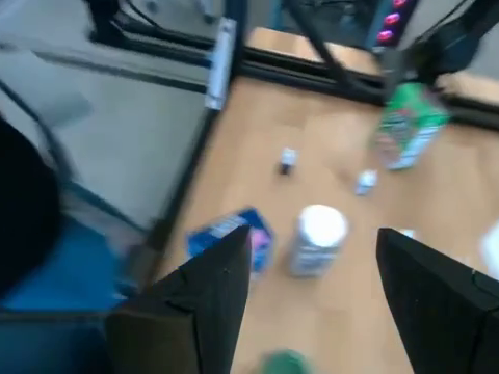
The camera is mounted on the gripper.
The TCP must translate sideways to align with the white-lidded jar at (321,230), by 26 millimeters right.
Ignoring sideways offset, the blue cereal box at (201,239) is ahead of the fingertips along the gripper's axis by 173 millimeters.
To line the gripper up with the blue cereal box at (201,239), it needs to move 88 millimeters left.
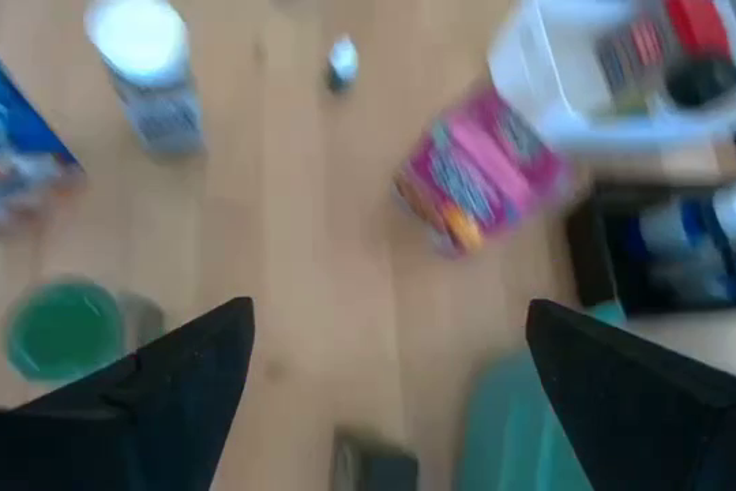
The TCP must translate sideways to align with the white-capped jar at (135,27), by 122 millimeters left.
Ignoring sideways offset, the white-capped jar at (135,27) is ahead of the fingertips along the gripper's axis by 154 millimeters.
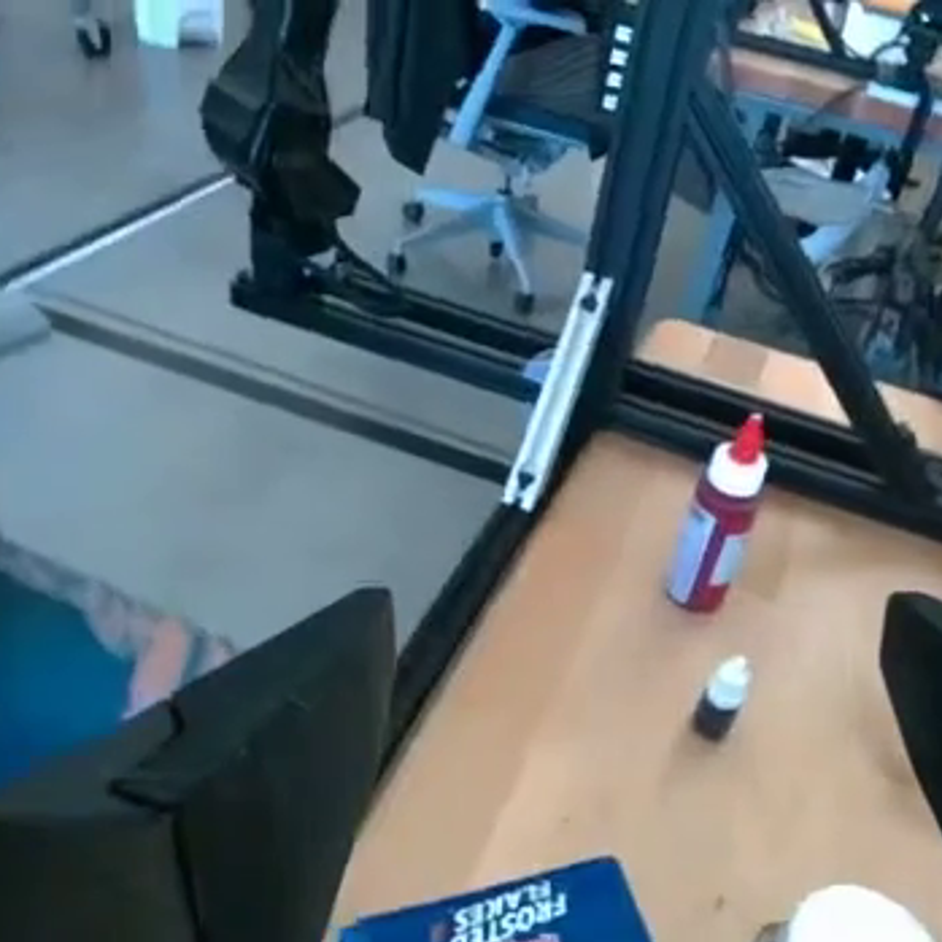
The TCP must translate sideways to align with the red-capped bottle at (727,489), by 70 millimeters right.
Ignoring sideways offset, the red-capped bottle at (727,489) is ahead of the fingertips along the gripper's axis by 310 millimeters.
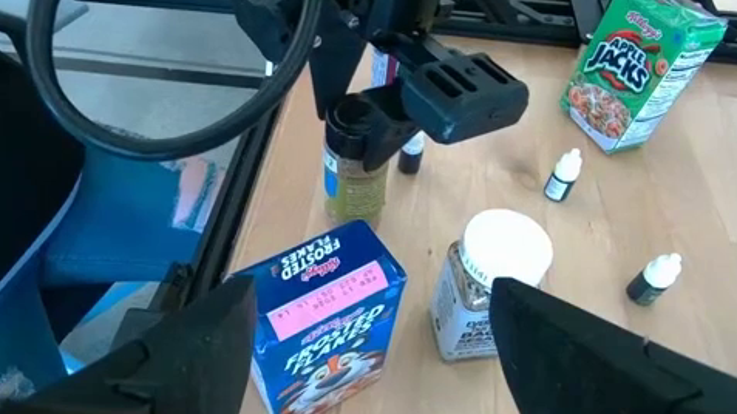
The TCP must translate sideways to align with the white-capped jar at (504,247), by 77 millimeters right.
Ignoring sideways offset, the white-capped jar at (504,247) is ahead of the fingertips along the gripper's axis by 135 millimeters.
